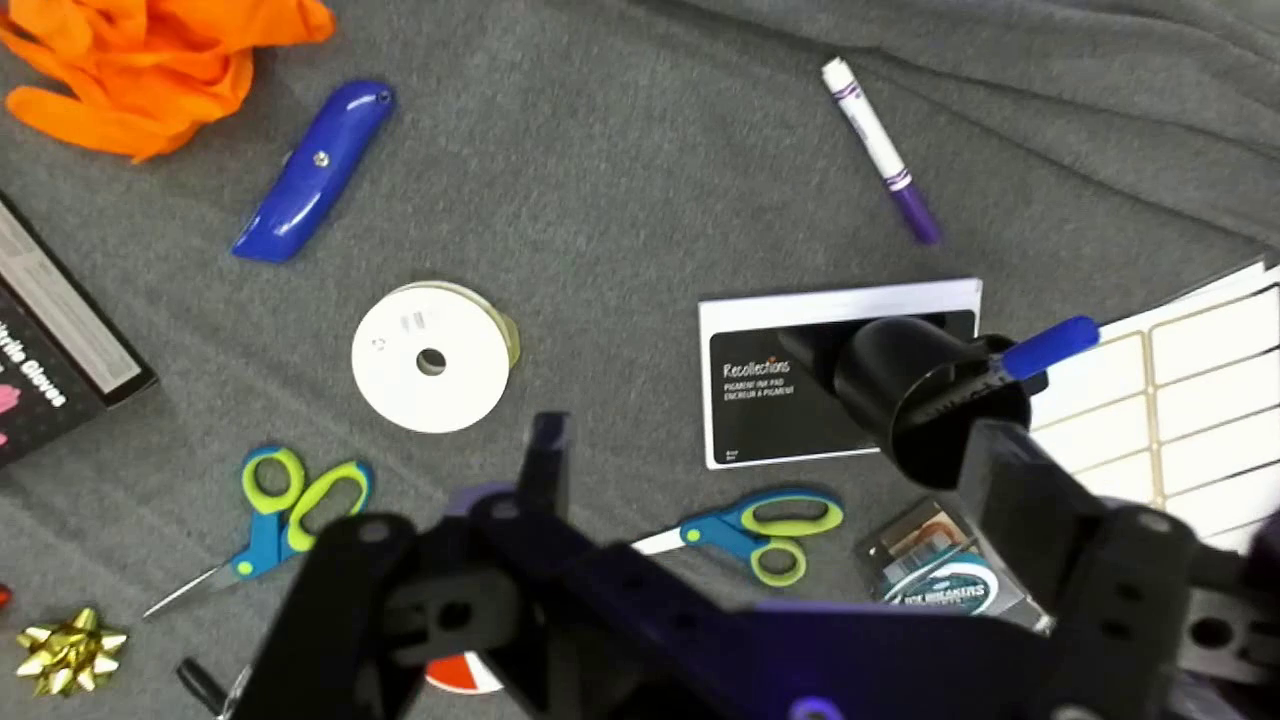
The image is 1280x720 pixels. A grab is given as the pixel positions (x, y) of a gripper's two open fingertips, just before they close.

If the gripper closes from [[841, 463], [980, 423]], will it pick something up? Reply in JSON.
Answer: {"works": true}

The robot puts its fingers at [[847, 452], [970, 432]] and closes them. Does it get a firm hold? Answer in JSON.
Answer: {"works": true}

